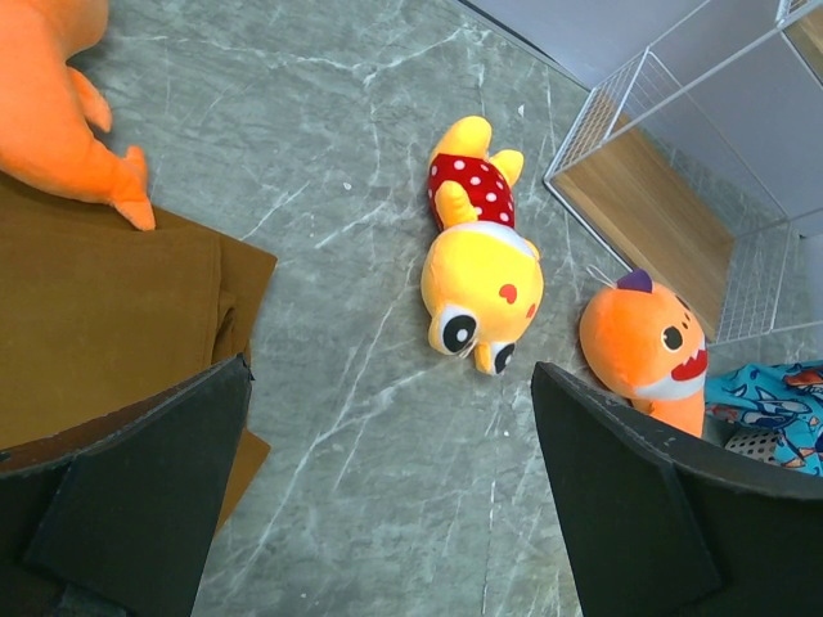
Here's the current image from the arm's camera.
The forward distance from the fingertips along the tool axis to the brown cloth at (116, 311) is 8.2 cm.
From the fingertips, the distance to the yellow toy at (481, 286) comes to 22.8 cm.
The arm's lateral step to align the jaws with the brown cloth at (116, 311) is 14.8 cm left.
